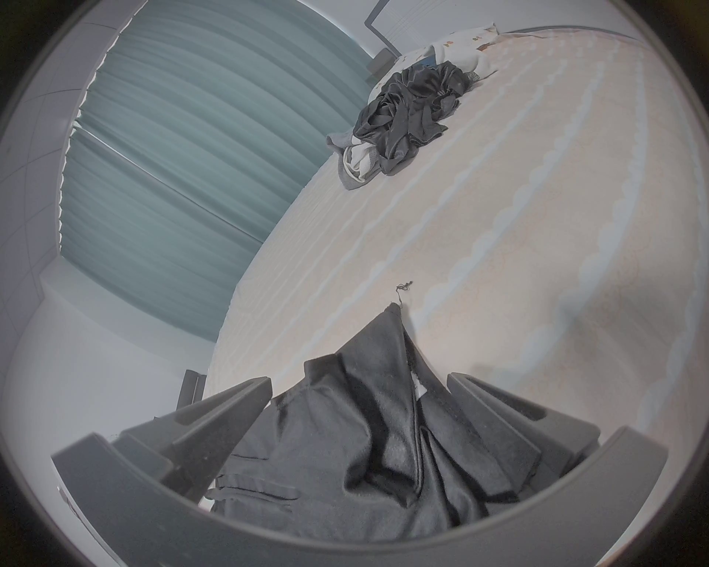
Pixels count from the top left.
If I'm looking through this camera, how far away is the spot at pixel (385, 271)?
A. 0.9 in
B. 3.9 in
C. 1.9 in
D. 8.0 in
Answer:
D
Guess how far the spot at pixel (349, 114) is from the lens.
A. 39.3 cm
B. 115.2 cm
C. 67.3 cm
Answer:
B
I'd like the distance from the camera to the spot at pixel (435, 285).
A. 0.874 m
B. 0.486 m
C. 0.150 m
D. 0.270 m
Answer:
C
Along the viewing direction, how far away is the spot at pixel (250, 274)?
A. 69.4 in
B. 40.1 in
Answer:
B
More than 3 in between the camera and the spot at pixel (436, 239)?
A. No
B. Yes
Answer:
B
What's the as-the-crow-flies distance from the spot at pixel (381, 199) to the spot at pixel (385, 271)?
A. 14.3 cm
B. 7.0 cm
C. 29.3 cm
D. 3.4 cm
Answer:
A
